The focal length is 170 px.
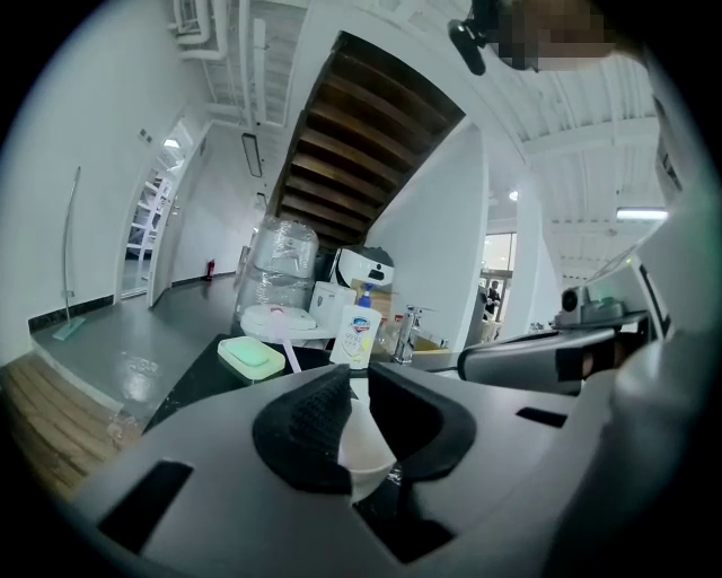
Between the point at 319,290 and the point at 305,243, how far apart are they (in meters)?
0.448

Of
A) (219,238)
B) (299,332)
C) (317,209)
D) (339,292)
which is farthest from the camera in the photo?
(219,238)

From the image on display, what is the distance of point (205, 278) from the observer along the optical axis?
8.933ft

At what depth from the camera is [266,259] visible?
1.214 metres

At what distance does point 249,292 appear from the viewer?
1.174 metres

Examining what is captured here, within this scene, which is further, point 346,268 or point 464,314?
point 346,268

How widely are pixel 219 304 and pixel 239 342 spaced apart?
2341 millimetres

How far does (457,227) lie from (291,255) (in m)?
1.336

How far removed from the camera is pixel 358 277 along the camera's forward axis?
1420mm

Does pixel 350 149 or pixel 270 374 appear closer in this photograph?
pixel 270 374

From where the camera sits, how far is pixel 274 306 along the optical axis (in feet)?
3.380

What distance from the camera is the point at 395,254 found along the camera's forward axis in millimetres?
1847

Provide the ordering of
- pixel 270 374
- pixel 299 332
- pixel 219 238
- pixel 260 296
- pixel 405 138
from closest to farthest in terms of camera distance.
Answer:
pixel 270 374 < pixel 299 332 < pixel 260 296 < pixel 405 138 < pixel 219 238

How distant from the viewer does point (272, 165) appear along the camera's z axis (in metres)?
2.693

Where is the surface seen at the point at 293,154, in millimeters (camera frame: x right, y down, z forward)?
(-683, -1355, 1425)

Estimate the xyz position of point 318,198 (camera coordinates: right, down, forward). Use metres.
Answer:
(-0.529, -1.114, 1.987)

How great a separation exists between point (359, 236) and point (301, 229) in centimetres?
132.7

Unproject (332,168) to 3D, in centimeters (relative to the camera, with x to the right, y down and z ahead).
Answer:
(-31.1, -129.2, 164.8)

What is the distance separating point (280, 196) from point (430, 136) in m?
1.836

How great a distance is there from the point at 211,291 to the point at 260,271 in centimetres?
193.8

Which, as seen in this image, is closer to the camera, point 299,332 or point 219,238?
point 299,332

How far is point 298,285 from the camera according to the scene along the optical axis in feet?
4.361

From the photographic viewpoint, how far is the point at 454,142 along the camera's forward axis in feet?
4.291
